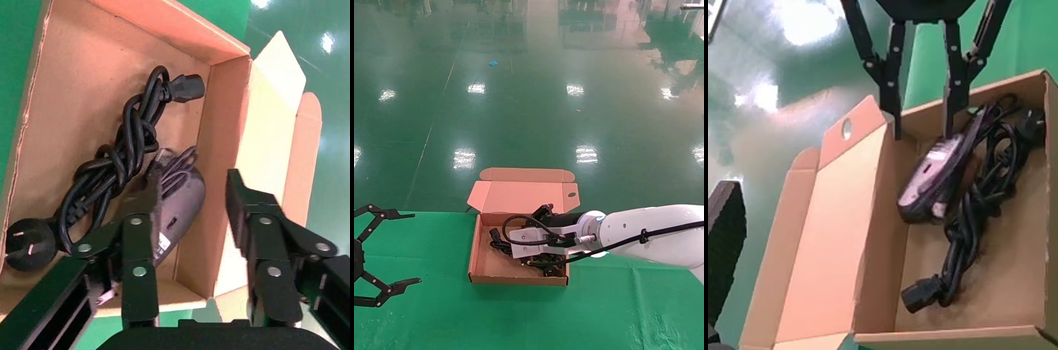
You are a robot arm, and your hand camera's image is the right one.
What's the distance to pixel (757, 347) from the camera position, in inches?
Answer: Close to 25.9 in.
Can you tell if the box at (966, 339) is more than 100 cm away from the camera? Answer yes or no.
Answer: no
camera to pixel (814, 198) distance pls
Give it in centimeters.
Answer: It's about 71.0 cm away.
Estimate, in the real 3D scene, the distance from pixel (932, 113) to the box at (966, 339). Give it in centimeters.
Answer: About 24.5 cm apart.
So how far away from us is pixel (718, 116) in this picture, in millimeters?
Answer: Roughly 3019 mm.
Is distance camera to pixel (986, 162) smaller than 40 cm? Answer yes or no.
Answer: no
